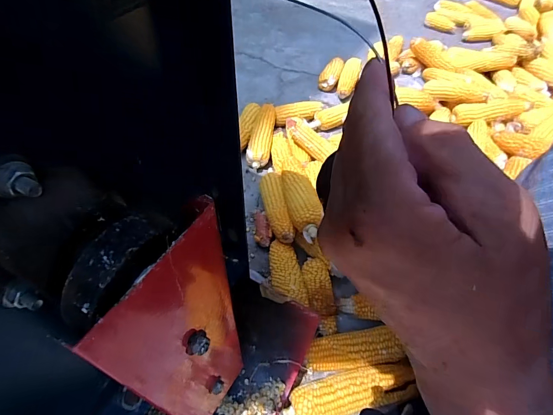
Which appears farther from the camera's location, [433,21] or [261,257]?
[433,21]

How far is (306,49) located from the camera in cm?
132.4

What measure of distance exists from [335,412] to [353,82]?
933 mm

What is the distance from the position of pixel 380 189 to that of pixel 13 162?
164 millimetres

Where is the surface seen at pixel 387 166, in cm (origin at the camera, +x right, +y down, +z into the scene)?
(3.1, -1.2, 9.4)

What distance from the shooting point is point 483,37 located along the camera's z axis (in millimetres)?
1406

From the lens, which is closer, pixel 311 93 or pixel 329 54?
pixel 311 93

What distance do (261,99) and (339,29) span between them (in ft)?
2.135

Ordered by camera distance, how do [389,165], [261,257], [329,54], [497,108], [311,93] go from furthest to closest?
1. [329,54]
2. [311,93]
3. [497,108]
4. [261,257]
5. [389,165]

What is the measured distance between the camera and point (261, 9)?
5.021 ft

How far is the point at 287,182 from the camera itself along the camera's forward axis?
69.8cm

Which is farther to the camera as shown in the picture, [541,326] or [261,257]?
[261,257]

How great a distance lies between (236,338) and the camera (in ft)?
1.771

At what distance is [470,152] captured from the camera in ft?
0.327

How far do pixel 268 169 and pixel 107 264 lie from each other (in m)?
0.696

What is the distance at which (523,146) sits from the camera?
0.804 m

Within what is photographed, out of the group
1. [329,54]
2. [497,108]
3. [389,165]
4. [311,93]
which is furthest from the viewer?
[329,54]

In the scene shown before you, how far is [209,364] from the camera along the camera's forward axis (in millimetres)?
512

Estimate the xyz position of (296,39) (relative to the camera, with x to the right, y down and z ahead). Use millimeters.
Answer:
(83, -699, 1376)

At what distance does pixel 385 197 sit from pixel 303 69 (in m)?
1.231

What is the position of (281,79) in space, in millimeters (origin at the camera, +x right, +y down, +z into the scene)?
(18, -448, 1158)

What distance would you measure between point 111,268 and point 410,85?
1277 millimetres

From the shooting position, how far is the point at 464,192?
0.098 m
